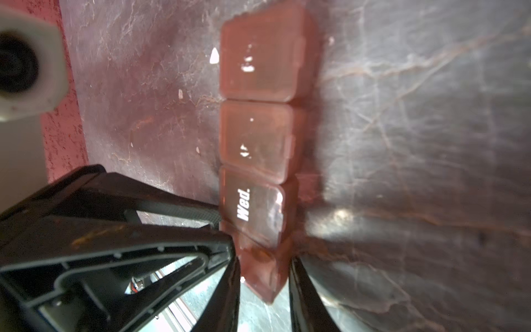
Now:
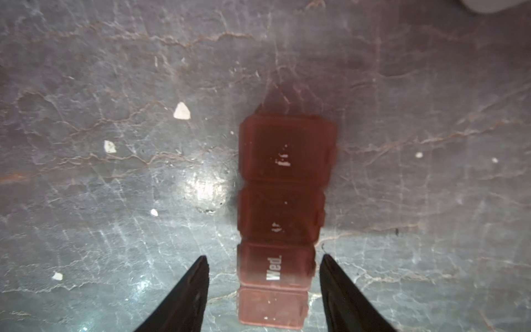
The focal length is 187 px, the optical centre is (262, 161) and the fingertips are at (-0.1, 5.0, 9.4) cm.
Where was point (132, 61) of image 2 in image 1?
[192, 22]
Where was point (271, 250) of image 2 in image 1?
[240, 179]
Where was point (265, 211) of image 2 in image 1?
[234, 129]
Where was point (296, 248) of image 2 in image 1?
[263, 182]
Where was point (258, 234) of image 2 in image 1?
[230, 157]
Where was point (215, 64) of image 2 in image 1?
[234, 4]
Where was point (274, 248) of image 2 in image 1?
[242, 176]
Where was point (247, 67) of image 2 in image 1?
out of view
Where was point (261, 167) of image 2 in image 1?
[231, 77]
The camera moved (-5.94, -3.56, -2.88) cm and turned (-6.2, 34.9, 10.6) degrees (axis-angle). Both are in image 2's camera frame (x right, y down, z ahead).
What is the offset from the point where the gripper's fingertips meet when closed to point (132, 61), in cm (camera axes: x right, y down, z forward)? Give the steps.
Same point in image 1: (192, 22)
Lens distortion: small
With the camera's turn undone = (192, 22) rotated by (6.2, -34.9, -10.6) degrees = (-112, -104)
Shift in x = -112 − 132 = -244 px
Pixels from centre = -112 − 262 = -374 px
Depth = (focal length × move right − pixels from centre × move ahead) ÷ shift = (187 × (-5.94) − (-374) × (-2.88)) ÷ (-244) = (-1110.78 − 1077.12) ÷ (-244) = -2187.9 ÷ (-244) = 9.0 cm
Right of the camera ≈ -6.3 cm
Down from the camera ≈ -4.5 cm
From the fingertips = (right, down, depth) − fingertips = (-6.3, -4.5, 9.0) − (-0.1, 5.0, 9.4) = (-6.2, -9.5, -0.4) cm
Between the fingers? no
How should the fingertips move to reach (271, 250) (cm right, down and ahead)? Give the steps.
Same point in image 1: (240, 179)
Lens distortion: small
With the camera's turn undone = (240, 179) rotated by (6.2, -34.9, -10.6) degrees = (101, 179)
Shift in x = 101 − 271 = -170 px
Pixels from centre = 101 − 262 = -161 px
Depth = (focal length × move right − pixels from centre × move ahead) ÷ shift = (187 × (-5.94) − (-161) × (-2.88)) ÷ (-170) = (-1110.78 − 463.68) ÷ (-170) = -1574.46 ÷ (-170) = 9.3 cm
Right of the camera ≈ 0.4 cm
Down from the camera ≈ 4.1 cm
From the fingertips = (right, down, depth) − fingertips = (0.4, 4.1, 9.3) − (-0.1, 5.0, 9.4) = (0.5, -0.9, -0.1) cm
Between the fingers? yes
